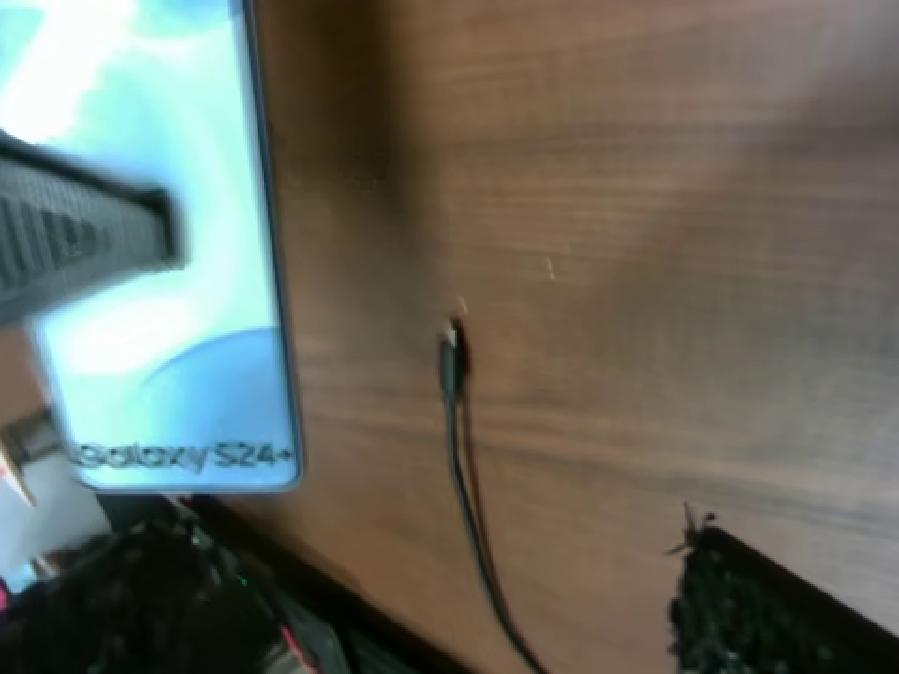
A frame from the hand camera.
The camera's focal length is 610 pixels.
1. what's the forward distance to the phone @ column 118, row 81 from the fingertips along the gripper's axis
8.6 cm ahead.
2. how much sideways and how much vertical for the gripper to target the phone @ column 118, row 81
Slide 7.9 cm to the left and 6.6 cm up.
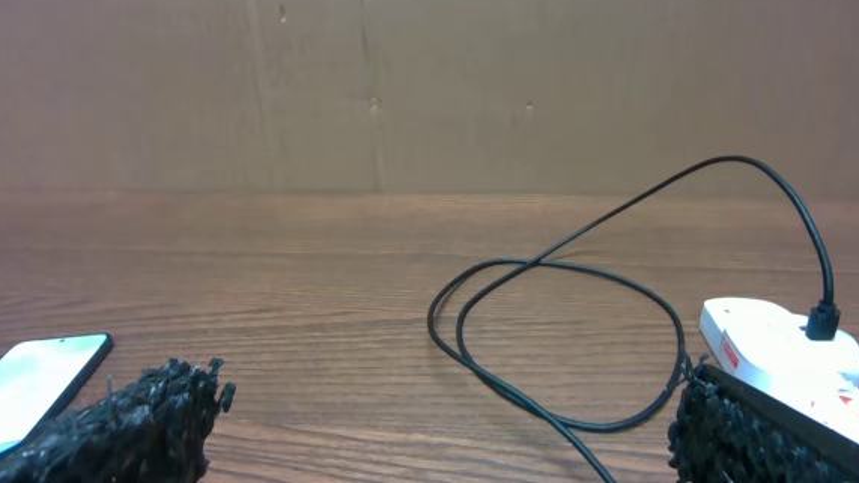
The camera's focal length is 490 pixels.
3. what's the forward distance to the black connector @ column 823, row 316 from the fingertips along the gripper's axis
17.4 cm ahead.
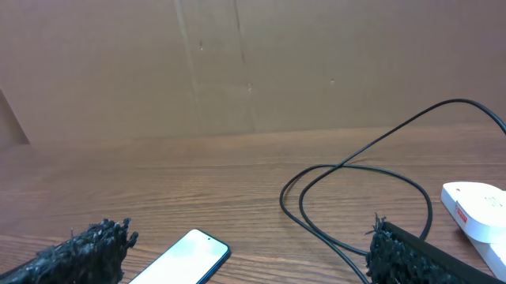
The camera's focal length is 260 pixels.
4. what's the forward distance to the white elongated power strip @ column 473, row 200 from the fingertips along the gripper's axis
16.7 cm ahead.
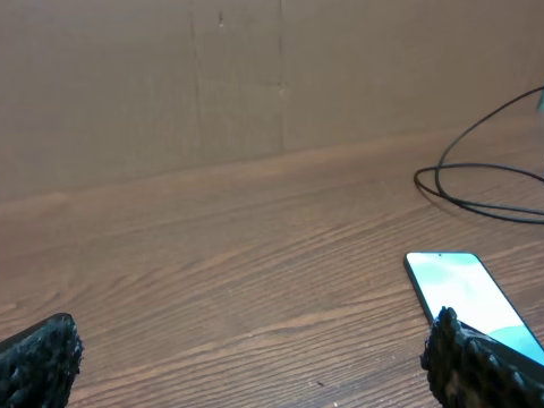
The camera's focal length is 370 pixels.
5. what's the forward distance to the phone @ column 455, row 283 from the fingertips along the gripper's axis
21.0 cm ahead.
